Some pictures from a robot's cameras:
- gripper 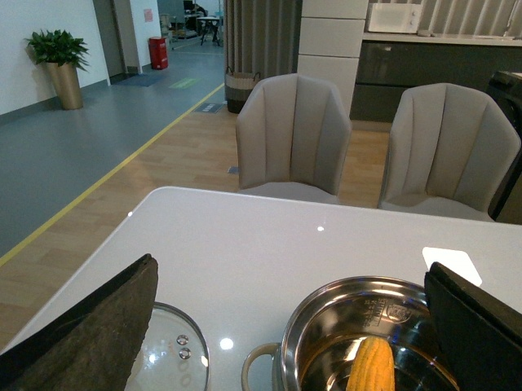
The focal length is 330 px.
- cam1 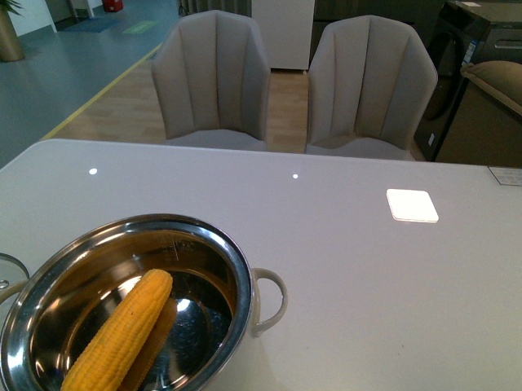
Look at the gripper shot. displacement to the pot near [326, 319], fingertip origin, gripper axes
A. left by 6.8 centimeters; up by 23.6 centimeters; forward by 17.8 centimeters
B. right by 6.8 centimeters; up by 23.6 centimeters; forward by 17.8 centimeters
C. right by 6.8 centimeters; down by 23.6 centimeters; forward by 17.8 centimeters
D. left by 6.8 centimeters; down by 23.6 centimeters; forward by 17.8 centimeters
C
